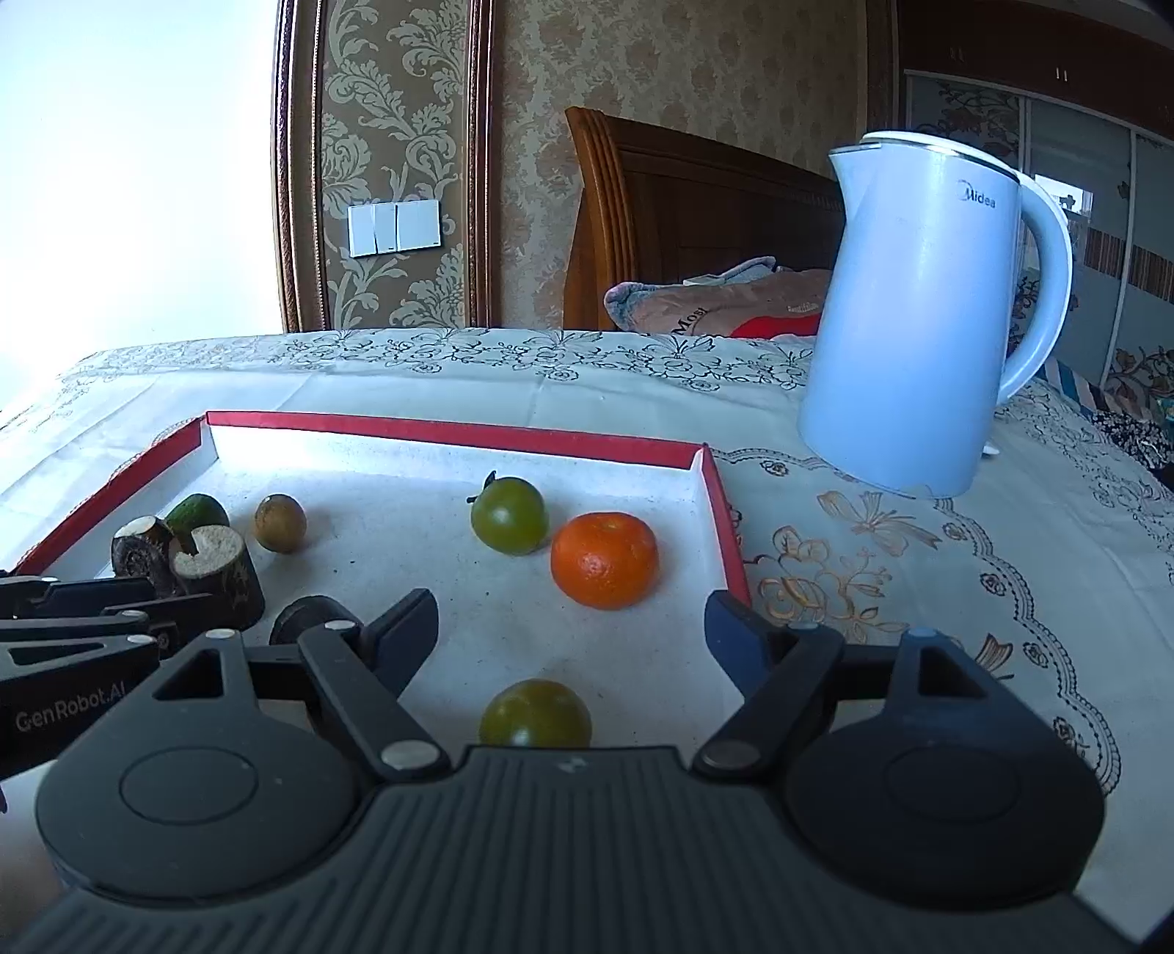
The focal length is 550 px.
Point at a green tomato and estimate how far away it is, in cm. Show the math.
Pixel: (511, 514)
Edge pixels: (486, 545), (535, 487)
Apparent size = sqrt((535 - 486)^2 + (545 - 487)^2) = 76 px
True size: about 3.4 cm
Distance from the camera = focal length * true size / apparent size = 550 * 3.4 / 76 = 24.6 cm
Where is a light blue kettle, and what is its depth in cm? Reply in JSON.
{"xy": [925, 316], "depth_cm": 27.6}
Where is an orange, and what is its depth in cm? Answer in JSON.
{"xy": [604, 561], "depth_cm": 20.5}
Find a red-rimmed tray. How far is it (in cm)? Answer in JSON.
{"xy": [456, 432], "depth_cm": 29.2}
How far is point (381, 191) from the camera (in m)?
0.81
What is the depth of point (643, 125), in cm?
114.0
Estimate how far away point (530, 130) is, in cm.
99.9
